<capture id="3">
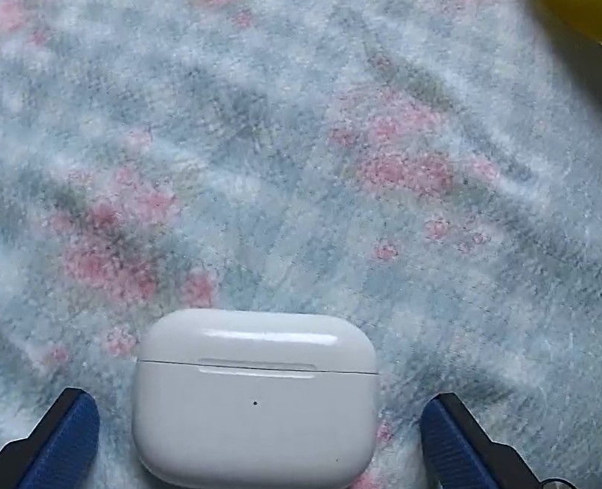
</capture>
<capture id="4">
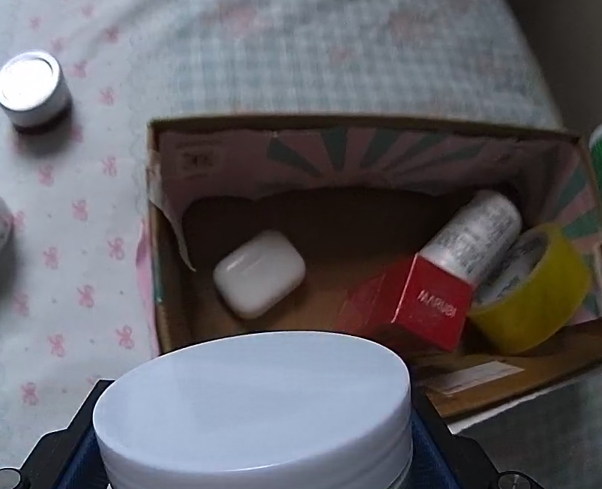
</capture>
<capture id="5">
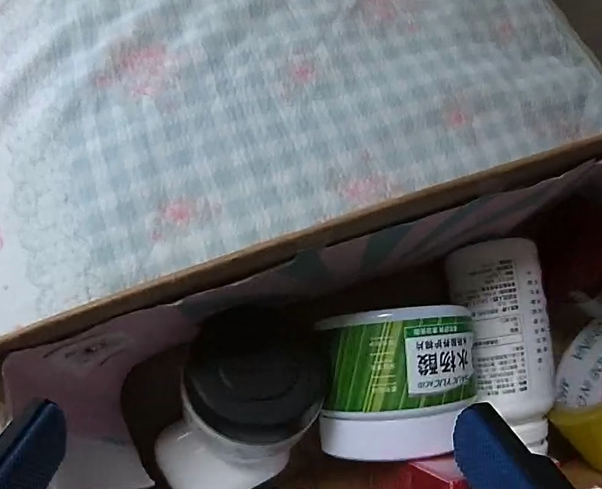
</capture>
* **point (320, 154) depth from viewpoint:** 9.8 inches
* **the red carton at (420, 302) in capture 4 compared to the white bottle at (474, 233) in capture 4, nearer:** the red carton
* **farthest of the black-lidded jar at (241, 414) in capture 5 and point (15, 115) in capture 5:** point (15, 115) in capture 5
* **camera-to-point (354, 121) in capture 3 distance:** 5.1 inches
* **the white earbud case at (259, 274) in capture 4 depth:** 11.5 inches
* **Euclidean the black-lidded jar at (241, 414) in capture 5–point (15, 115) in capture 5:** 8.7 inches
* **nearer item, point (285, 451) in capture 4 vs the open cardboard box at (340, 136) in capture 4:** point (285, 451) in capture 4
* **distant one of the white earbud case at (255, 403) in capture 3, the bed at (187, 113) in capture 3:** the bed
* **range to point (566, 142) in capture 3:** 5.4 inches
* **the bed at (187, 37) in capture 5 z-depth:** 10.2 inches
